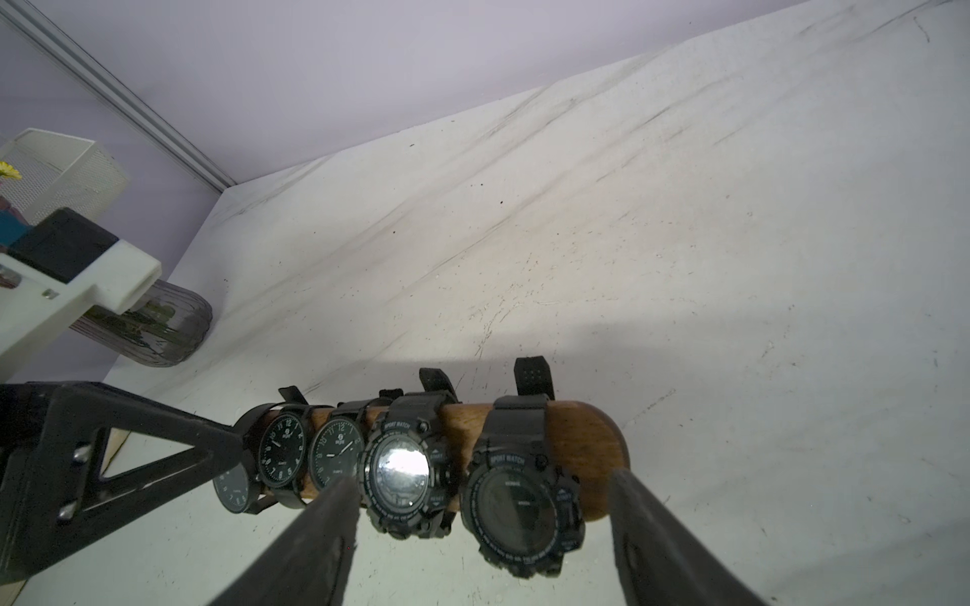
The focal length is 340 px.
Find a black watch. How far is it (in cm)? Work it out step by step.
Pixel: (520, 495)
Endpoints: (461, 495), (578, 480)
Span in the image = √((578 - 461)² + (495 - 480)²) = 118 px
Real span ≈ 5.0 cm
Depth = focal length × real span / span in the image = 340 × 5.0 / 118 = 14.4 cm
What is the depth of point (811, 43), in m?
0.324
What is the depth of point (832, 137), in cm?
27.1
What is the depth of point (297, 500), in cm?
20.2
